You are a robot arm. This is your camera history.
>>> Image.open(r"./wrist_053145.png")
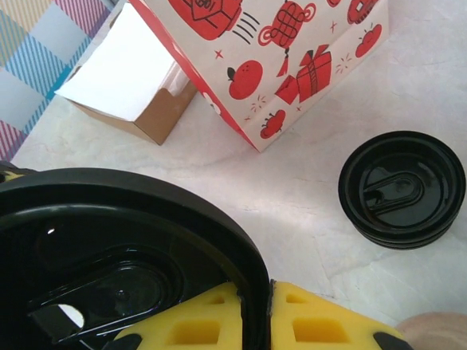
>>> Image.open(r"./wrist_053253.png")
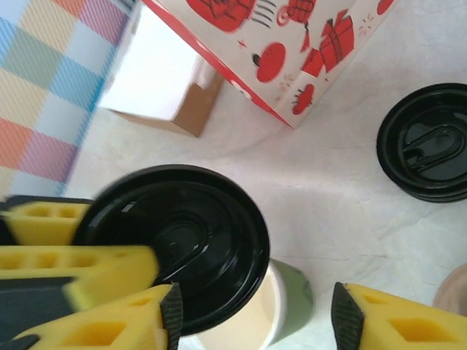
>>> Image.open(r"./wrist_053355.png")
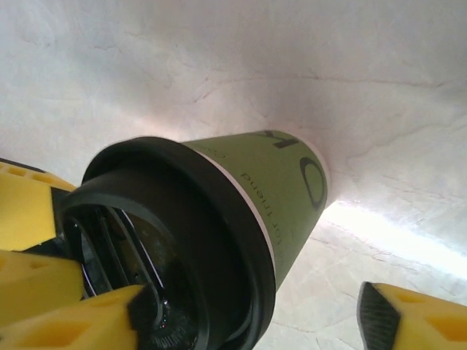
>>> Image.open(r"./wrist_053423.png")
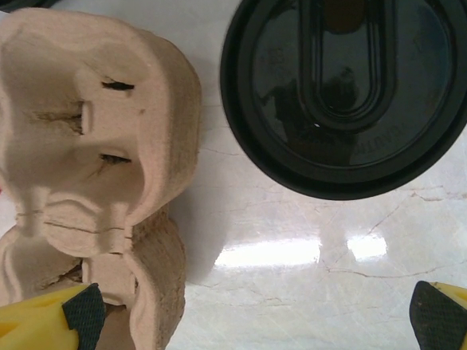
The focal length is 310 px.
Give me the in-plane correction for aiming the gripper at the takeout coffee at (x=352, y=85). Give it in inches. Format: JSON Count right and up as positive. {"right_in": 1.2, "up_in": 2.2}
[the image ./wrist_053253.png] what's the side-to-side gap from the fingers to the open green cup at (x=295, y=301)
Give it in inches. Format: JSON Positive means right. {"right_in": 1.3}
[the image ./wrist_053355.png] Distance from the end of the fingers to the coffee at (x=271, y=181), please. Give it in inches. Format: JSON {"result_in": 1.6}
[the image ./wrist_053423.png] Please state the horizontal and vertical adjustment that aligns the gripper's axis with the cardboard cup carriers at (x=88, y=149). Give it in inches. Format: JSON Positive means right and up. {"right_in": -4.2, "up_in": 0.1}
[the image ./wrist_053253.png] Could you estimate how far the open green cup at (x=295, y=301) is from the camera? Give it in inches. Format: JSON {"result_in": 9.7}
